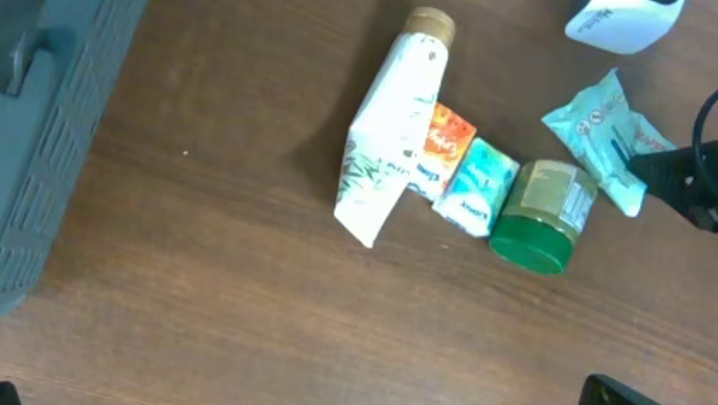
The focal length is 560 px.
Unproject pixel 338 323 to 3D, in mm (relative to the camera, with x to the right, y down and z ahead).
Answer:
(-19, 103, 478)

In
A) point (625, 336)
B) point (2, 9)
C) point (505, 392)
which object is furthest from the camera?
point (625, 336)

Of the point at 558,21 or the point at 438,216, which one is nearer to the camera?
the point at 438,216

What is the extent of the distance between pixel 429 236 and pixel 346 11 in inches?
8.74

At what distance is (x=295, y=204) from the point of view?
18.95 inches

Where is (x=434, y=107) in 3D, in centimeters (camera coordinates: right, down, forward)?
(6.5, -8.3, 49.9)

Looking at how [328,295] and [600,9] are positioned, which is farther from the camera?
[600,9]

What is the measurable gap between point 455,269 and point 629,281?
186 mm

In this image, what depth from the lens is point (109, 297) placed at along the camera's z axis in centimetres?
42.5

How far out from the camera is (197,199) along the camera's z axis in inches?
17.96

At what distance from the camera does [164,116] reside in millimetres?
458

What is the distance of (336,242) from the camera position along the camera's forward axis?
1.601ft

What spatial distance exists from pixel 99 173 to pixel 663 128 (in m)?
0.56

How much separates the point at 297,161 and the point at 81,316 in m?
0.22

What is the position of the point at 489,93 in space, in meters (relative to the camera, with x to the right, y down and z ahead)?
(0.125, -0.105, 0.556)

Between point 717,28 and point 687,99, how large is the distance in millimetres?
98

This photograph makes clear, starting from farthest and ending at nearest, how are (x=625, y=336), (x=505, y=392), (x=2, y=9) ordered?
(x=625, y=336) > (x=505, y=392) > (x=2, y=9)

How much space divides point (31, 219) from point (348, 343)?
276 millimetres

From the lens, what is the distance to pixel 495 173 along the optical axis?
0.51 meters

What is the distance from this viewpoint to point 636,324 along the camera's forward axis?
568mm

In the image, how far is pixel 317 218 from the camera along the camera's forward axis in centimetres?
48.6

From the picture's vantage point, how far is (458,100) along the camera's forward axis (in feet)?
1.79

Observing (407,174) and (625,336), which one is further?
(625,336)
